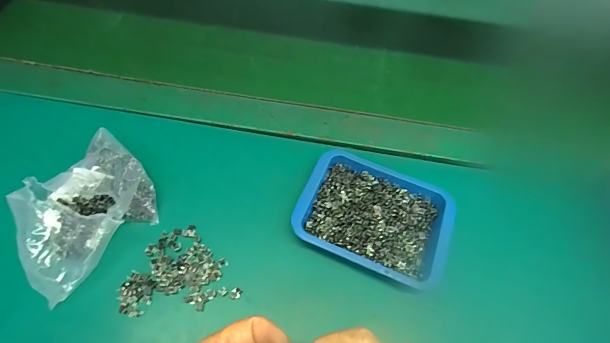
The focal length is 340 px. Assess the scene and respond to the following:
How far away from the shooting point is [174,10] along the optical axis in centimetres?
60.5

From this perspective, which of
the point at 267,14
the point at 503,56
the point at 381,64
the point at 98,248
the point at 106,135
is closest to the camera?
the point at 98,248

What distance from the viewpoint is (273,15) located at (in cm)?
65.5

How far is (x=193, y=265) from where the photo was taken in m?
0.333

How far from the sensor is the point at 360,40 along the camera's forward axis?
2.476 ft

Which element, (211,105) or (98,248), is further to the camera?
(211,105)

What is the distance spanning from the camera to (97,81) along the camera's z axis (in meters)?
0.462

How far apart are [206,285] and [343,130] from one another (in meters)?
0.242

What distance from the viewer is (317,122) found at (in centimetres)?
43.2

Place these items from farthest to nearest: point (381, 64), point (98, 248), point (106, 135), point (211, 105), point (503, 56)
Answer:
point (503, 56) > point (381, 64) > point (211, 105) > point (106, 135) > point (98, 248)

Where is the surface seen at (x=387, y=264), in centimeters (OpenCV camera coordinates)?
(8.4, 9.4, 34.4)

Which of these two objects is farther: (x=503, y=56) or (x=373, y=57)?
(x=503, y=56)

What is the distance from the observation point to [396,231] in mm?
357

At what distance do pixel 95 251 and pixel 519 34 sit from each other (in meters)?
0.818

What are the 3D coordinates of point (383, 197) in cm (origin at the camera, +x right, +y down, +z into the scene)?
(8.6, 2.8, 37.3)

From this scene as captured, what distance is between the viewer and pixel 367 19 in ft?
2.390

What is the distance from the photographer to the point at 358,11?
28.01 inches

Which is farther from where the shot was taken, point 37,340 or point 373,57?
point 373,57

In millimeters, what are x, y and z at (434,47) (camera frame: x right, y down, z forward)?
(286, -274, 751)

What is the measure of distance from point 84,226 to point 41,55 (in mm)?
395

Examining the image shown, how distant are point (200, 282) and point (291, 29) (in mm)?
542

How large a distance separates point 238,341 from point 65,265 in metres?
0.195

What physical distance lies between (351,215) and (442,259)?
0.099 metres
